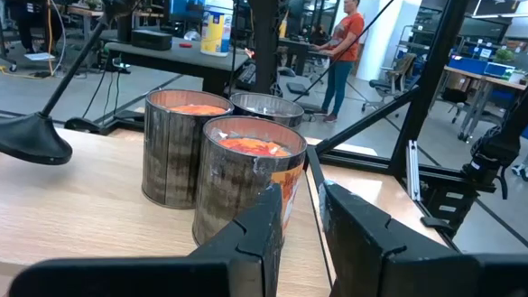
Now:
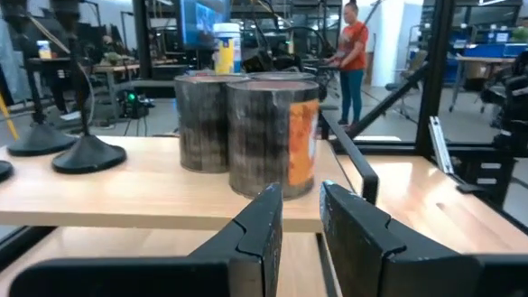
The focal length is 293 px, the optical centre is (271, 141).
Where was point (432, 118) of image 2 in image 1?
[411, 142]
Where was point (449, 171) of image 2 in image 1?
[417, 197]
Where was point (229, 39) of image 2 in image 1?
[221, 15]
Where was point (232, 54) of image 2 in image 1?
[221, 32]
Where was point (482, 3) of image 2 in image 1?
[475, 15]
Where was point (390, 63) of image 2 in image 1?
[378, 59]
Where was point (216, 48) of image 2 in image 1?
[205, 21]
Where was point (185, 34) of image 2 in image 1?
[173, 0]
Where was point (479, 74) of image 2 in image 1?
[458, 85]
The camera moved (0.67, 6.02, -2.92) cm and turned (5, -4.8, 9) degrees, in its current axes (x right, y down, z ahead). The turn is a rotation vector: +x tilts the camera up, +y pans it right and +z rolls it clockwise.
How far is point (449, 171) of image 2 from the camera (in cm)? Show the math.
In image 1: (417, 197)
Lens distortion: small
With the camera's turn undone = (417, 197) rotated by (-5, 4.8, -9) degrees = (462, 200)
Shift in y = 200 - 171 = 29 px
Pixels from centre = 200 - 141 = 59 px
Depth = (focal length · move down - pixels from centre · move ahead) / shift = (293 · 6.02 - 59 · (-2.92)) / 29 = (1763.86 - (-172.28)) / 29 = 1936.14 / 29 = 66.8 cm
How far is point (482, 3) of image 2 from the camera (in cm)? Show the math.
In image 1: (475, 15)
Lens distortion: small
With the camera's turn undone = (475, 15) rotated by (-5, 4.8, -9) degrees = (483, 5)
Shift in y = 5 - 3 = 2 px, too small to triangulate
Depth by eye ≈ 450.5 cm
